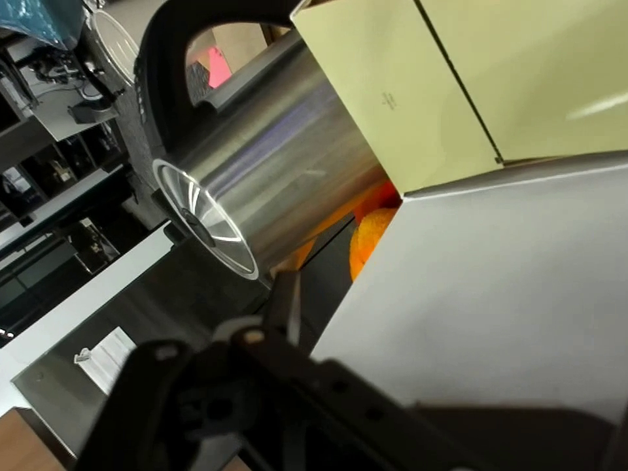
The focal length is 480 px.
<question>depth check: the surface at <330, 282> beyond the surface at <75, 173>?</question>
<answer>No.</answer>
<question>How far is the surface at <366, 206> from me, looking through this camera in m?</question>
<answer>0.57 metres.</answer>
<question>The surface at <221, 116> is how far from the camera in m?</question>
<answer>0.36 metres.</answer>
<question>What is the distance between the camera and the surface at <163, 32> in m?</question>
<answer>0.35 metres.</answer>
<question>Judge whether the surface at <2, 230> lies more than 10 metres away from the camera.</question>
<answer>No.</answer>
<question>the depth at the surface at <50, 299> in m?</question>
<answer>4.89 metres.</answer>
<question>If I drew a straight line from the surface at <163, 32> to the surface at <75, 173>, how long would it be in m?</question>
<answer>5.58 metres.</answer>
